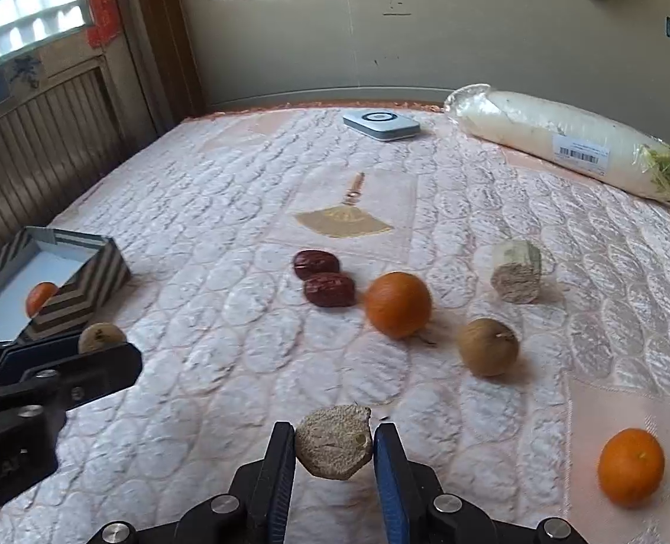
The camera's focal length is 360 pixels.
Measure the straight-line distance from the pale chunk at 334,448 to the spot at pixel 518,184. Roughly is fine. 0.30 m
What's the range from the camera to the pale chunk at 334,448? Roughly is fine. 0.10 m
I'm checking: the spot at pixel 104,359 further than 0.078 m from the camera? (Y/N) Y
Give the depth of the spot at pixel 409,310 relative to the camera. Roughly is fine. 0.16 m
